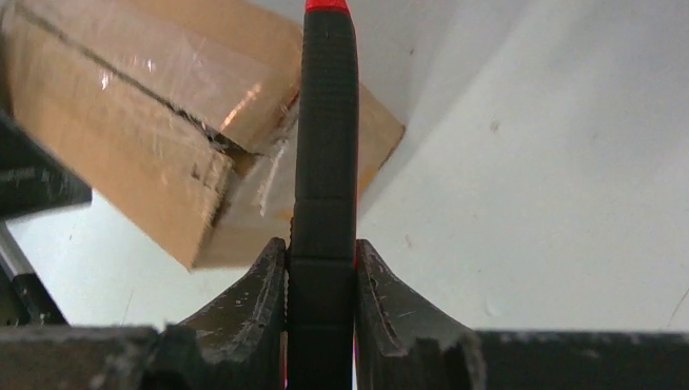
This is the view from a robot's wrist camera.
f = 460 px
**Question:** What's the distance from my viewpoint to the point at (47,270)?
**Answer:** 379 millimetres.

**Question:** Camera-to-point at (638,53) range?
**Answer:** 221 millimetres.

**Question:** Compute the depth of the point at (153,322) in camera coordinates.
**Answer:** 329 millimetres.

